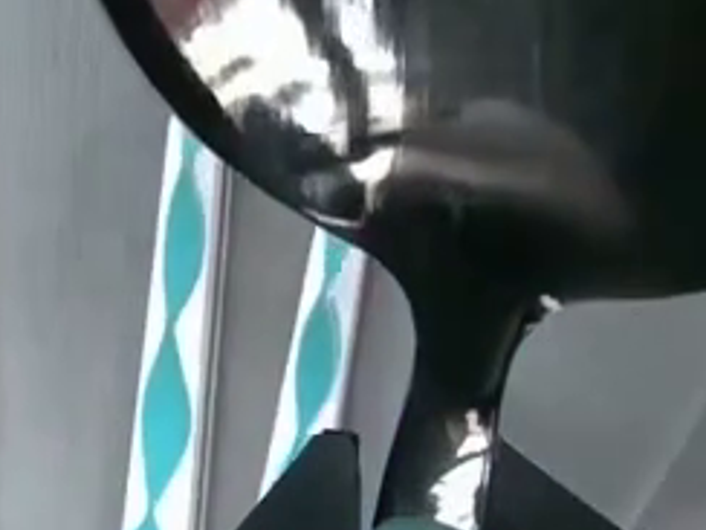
State how much farther from the camera the surface at column 539, row 441 is than the surface at column 666, row 279.

~38 millimeters

What's the distance to the surface at column 313, row 172 from the camera position?

~90 millimeters

Looking at this photo, what's the depth of the surface at column 400, row 41?

~86 millimeters

Depth reading at the surface at column 536, row 192?

~86 millimeters

Find the depth of the surface at column 574, row 256.

~87 millimeters

How far off is the surface at column 609, row 424 from whoever took this picture?

~120 millimeters

Distance between the surface at column 666, row 279 and the surface at column 609, row 424 please

~38 millimeters

